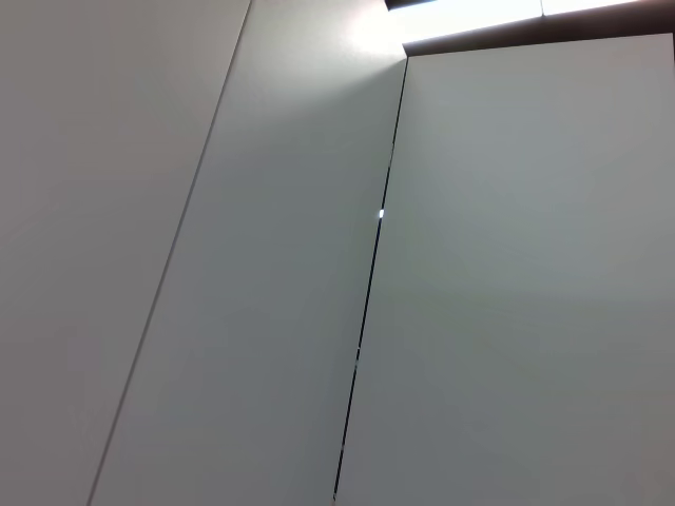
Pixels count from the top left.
the spot at pixel [303, 453] distance from lens: 28.4 inches
the spot at pixel [442, 57] distance from lens: 41.2 inches
the spot at pixel [302, 27] distance from lens: 28.7 inches
the spot at pixel [166, 471] distance from lens: 20.0 inches
